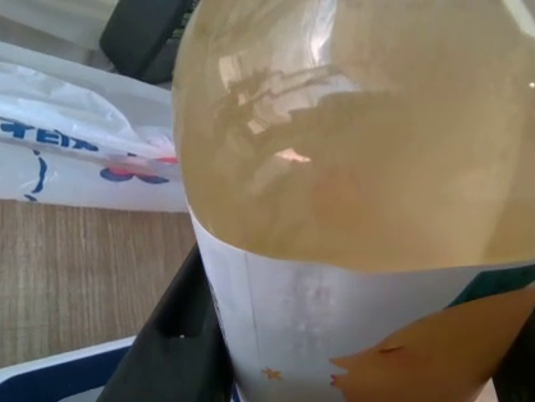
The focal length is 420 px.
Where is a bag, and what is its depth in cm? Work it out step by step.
Position in the image: (35, 128)
Endpoints: (38, 201), (50, 57)
Size in the image = √((50 - 38)² + (201 - 57)²) = 144 px
Actual size ≈ 6.3 cm
Distance = focal length × actual size / size in the image = 420 × 6.3 / 144 = 18.4 cm
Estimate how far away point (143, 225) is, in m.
0.235
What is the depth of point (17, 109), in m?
0.158
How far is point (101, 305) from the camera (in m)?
0.209
